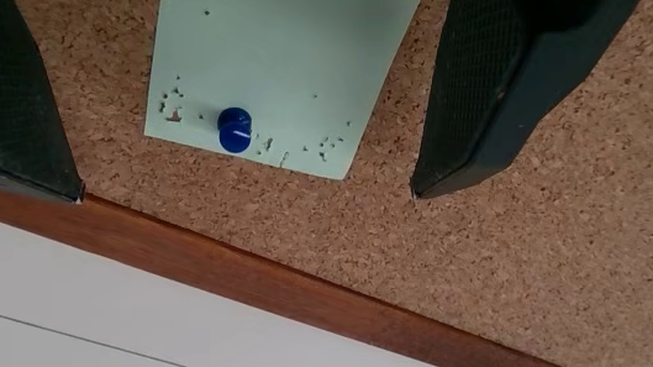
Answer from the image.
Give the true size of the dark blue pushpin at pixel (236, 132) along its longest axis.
0.4 inches
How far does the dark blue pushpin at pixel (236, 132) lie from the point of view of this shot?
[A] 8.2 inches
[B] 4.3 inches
B
